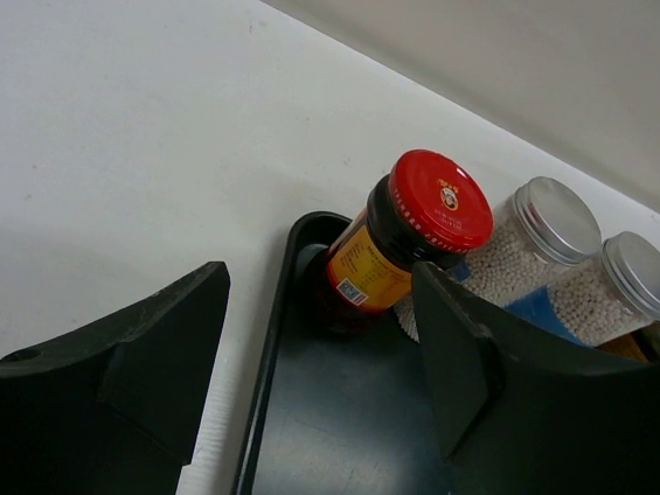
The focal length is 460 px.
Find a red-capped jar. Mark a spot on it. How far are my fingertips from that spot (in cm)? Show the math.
Where the fingertips would meet: at (317, 272), depth ~ 14.9 cm
Red-capped jar: at (428, 214), depth ~ 23.2 cm
Ahead = object depth - fingertip depth = 23.2 - 14.9 = 8.3 cm
Right of the fingertips ~ 5.3 cm
Down from the fingertips ~ -2.0 cm
Total distance = sqrt(ahead**2 + right**2 + down**2) = sqrt(8.3**2 + 5.3**2 + (-2.0)**2) = 10.0 cm
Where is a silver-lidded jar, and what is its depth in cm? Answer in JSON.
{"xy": [623, 290], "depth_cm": 27.6}
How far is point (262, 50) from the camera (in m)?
0.482
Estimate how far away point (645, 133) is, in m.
0.671
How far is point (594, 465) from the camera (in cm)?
5.0
